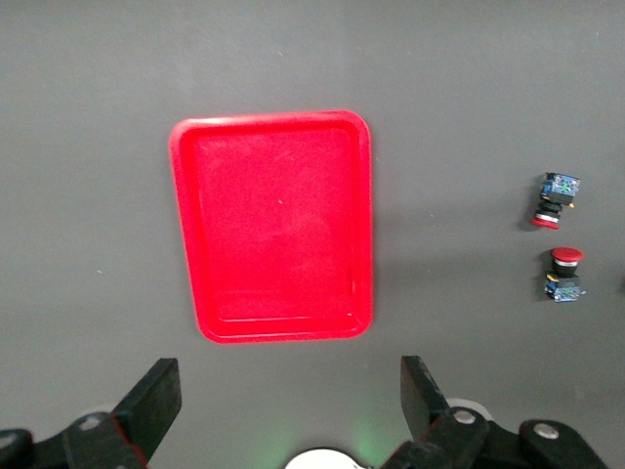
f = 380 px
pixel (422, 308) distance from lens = 0.599 m
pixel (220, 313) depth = 0.599 m
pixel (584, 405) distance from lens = 0.653 m
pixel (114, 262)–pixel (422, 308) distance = 0.482 m
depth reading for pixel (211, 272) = 0.578 m
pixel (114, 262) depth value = 0.574 m
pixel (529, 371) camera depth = 0.634 m
